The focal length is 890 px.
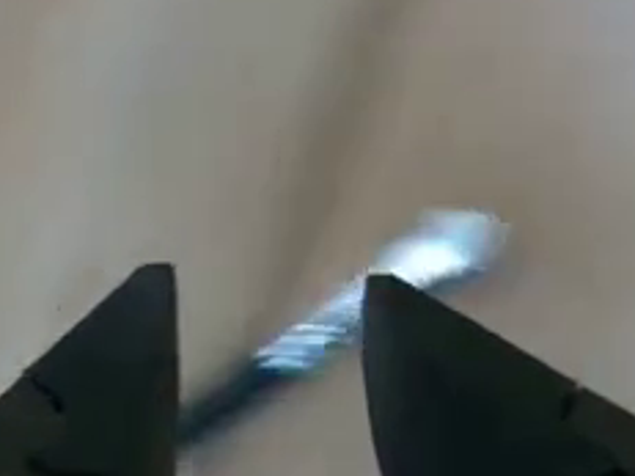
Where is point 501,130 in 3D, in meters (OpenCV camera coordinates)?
(0.025, -0.015, 0.127)

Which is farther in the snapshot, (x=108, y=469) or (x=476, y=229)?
(x=476, y=229)

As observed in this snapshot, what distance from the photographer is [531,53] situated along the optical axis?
0.124m

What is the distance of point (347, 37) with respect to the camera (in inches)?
4.95

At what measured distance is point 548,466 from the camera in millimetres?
67

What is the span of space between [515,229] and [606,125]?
19 millimetres

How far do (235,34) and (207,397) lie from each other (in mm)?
56

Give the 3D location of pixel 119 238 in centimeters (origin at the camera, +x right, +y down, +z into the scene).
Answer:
(-3.1, 0.0, 13.6)

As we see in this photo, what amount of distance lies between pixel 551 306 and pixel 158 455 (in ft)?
0.218

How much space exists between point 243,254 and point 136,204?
0.018m

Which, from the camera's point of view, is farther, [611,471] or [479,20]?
[479,20]

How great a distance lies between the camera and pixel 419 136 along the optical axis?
128 millimetres

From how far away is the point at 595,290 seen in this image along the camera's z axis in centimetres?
13.1

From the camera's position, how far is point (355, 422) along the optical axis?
14.0 centimetres

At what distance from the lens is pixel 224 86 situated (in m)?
0.129

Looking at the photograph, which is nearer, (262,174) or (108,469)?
(108,469)

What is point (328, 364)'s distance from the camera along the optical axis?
138mm

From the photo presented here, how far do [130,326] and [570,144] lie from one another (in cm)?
7.0

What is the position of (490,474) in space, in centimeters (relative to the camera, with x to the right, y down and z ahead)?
(1.3, 1.9, 7.5)

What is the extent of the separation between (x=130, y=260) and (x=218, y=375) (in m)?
0.023

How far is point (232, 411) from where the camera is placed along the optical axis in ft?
0.463
